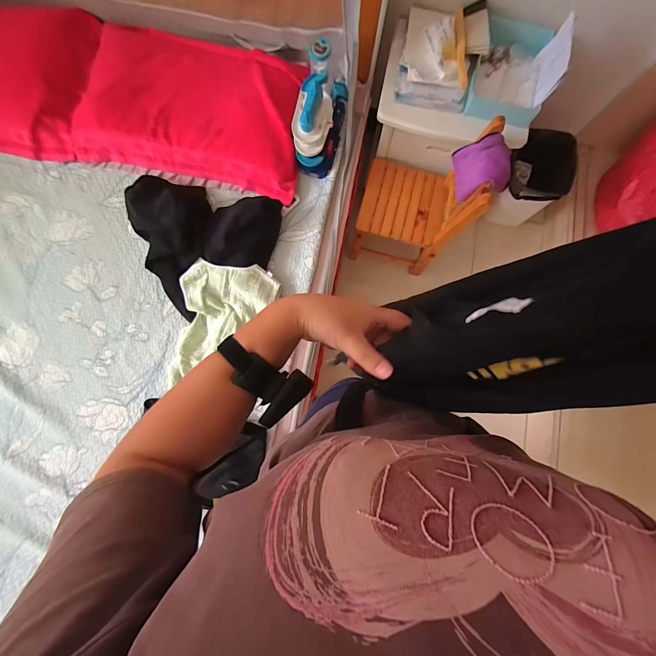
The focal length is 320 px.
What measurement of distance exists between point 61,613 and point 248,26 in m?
1.27

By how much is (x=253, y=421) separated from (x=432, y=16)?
48.22 inches

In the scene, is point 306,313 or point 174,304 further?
point 174,304

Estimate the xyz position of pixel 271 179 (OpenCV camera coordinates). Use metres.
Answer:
(-0.173, -0.453, 0.964)

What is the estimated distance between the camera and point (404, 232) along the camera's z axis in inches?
41.42

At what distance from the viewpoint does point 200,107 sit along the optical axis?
3.105ft

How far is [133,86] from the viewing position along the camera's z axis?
0.92 meters

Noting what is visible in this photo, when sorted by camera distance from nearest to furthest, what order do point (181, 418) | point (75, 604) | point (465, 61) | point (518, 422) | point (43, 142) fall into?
point (75, 604)
point (181, 418)
point (465, 61)
point (43, 142)
point (518, 422)

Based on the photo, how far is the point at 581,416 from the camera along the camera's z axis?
3.083 feet

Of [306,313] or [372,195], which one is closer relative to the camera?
[306,313]

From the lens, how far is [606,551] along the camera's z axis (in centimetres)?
14.5

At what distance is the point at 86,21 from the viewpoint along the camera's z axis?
97.3 cm

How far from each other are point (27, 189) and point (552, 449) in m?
1.89

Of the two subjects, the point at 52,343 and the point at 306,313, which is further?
the point at 52,343

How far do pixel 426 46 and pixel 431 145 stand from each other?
243 millimetres

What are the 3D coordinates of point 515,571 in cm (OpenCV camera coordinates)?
(8.4, 10.9, 14.1)

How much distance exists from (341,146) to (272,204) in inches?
12.31

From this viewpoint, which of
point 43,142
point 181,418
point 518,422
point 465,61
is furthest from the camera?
point 518,422

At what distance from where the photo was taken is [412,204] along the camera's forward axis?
3.477 feet

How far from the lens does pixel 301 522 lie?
0.518ft

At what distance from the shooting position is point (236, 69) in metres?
0.94

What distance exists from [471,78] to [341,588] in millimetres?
1193

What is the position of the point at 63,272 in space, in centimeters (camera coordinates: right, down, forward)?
(-79.9, -16.8, 95.6)
